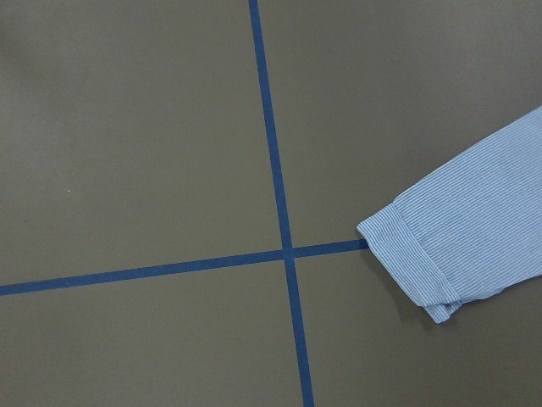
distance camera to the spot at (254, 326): 14.9 in
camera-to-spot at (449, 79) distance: 16.2 in
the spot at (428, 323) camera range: 14.6 in
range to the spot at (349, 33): 16.8 in
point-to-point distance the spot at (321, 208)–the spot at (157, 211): 6.5 in
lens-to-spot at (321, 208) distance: 15.5 in
